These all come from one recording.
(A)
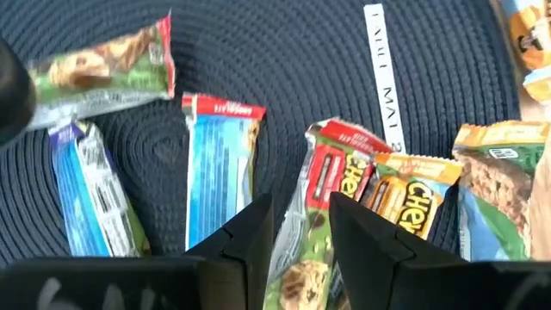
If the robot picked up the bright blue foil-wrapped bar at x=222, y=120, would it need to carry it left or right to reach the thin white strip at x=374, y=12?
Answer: right
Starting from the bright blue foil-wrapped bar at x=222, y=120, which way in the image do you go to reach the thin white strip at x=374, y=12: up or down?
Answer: up
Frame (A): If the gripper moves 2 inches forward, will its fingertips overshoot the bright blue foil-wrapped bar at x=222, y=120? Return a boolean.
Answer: true
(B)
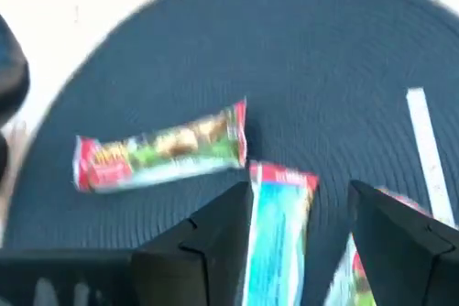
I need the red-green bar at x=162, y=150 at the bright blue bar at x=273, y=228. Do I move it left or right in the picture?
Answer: right
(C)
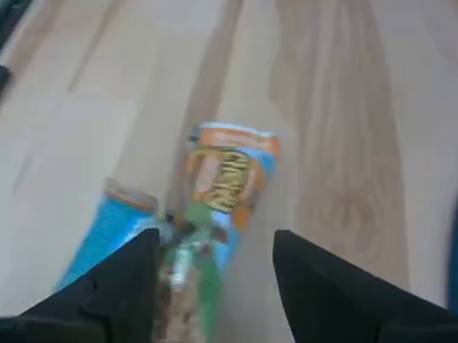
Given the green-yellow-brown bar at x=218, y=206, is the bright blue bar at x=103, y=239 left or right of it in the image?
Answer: left
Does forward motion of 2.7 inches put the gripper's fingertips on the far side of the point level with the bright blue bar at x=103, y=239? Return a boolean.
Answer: true
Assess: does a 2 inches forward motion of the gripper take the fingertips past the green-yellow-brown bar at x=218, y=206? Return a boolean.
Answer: true
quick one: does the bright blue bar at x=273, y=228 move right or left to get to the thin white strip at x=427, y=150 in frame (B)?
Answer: right
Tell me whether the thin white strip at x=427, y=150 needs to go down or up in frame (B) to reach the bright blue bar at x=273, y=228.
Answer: down
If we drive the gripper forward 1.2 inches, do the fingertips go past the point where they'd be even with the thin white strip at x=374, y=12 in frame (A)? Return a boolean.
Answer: false
